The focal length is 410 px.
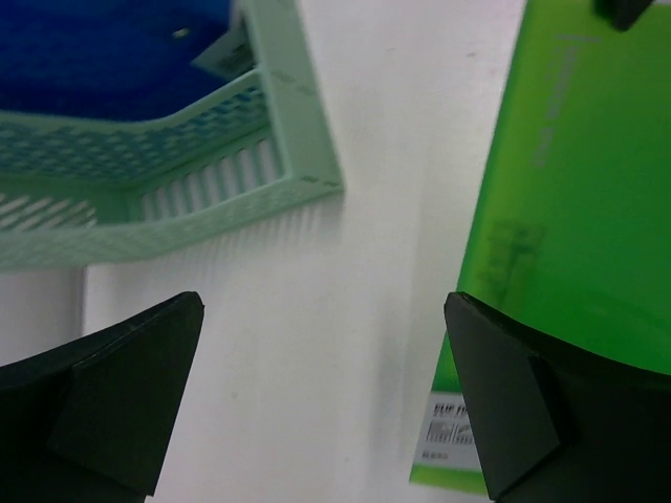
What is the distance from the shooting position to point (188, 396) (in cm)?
44.0

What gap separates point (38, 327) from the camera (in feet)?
1.698

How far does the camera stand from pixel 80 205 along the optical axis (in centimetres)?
40.1

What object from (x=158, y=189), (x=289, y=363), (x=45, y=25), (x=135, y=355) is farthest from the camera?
(x=158, y=189)

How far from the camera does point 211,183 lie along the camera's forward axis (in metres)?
0.412

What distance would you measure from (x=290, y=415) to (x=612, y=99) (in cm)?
34.5

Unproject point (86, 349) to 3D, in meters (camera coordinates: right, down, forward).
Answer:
(-0.057, 0.021, 0.092)

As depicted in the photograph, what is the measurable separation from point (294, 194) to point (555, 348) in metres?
0.257

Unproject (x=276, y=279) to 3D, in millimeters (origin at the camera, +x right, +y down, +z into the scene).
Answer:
(-58, 21, 387)

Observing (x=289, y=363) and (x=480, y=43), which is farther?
(x=289, y=363)

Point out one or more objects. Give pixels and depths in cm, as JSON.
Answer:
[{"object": "blue folder", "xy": [93, 43], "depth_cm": 28.6}, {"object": "mint-green file rack", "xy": [284, 127], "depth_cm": 28.1}, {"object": "green folder", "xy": [586, 189], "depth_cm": 18.6}]

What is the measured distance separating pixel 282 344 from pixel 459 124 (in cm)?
24.6

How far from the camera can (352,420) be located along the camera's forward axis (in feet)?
1.184

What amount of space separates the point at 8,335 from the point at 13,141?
31.1 cm

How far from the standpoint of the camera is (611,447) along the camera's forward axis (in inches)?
2.40

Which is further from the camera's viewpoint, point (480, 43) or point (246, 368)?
point (246, 368)

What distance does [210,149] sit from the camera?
39.6cm

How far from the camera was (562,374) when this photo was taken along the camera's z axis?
7.4 cm
